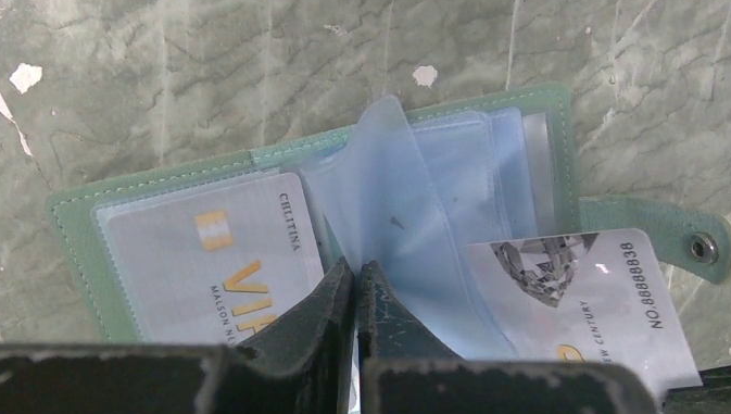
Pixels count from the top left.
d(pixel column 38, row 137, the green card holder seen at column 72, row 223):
0.026 m
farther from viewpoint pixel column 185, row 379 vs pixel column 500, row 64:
Pixel column 500, row 64
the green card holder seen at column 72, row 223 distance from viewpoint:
0.142 m
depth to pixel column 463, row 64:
0.146 m
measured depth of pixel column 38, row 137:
0.135 m
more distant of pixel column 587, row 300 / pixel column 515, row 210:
Pixel column 515, row 210
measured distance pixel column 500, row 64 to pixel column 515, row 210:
0.047 m
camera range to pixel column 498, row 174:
0.149 m
